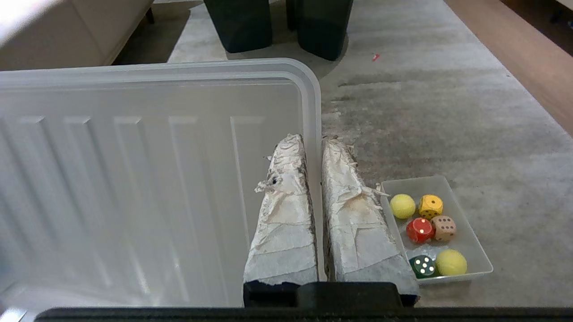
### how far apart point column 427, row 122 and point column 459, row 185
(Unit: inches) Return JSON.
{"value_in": 11.0}

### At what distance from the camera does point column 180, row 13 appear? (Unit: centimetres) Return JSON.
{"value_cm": 179.0}

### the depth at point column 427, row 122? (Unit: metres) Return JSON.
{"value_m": 1.045}

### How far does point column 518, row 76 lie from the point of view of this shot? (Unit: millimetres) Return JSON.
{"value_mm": 1189}

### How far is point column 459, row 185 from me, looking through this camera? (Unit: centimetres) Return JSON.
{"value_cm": 86.6}

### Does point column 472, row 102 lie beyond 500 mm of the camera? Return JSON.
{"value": true}

